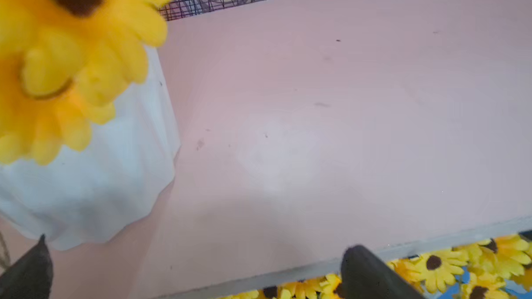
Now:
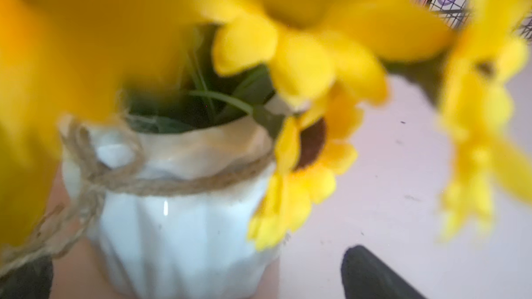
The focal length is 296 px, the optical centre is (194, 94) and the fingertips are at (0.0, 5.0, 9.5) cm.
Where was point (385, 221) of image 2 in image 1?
[290, 126]
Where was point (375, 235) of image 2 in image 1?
[281, 137]
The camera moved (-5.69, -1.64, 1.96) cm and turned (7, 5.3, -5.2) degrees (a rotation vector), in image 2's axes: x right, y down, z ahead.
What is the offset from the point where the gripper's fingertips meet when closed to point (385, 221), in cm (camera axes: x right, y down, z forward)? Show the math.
In image 1: (290, 126)
Lens distortion: small
With the camera's turn undone = (290, 126) rotated by (-7, -5.3, 5.2) degrees = (257, 169)
Disparity in x = 257 − 385 = -128 px
Pixels from centre = 257 − 194 = 63 px
Depth = (focal length × move right − pixels from centre × move ahead) / disparity = (296 × (-5.69) − 63 × 1.96) / (-128) = (-1684.24 − 123.48) / (-128) = -1807.72 / (-128) = 14.1 cm
Right of the camera ≈ 9.1 cm
Down from the camera ≈ 5.7 cm
Offset = (right, down, depth) − fingertips = (9.1, 5.7, 14.1) − (0.0, 5.0, 9.5) = (9.1, 0.7, 4.6) cm
Between the fingers? no
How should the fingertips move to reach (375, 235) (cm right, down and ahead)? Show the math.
In image 1: (281, 137)
Lens distortion: small
With the camera's turn undone = (281, 137) rotated by (-7, -5.3, 5.2) degrees = (248, 180)
Disparity in x = 248 − 375 = -127 px
Pixels from centre = 248 − 194 = 54 px
Depth = (focal length × move right − pixels from centre × move ahead) / disparity = (296 × (-5.69) − 54 × 1.96) / (-127) = (-1684.24 − 105.84) / (-127) = -1790.08 / (-127) = 14.1 cm
Right of the camera ≈ 8.6 cm
Down from the camera ≈ 6.3 cm
Offset = (right, down, depth) − fingertips = (8.6, 6.3, 14.1) − (0.0, 5.0, 9.5) = (8.6, 1.3, 4.6) cm
Between the fingers? no
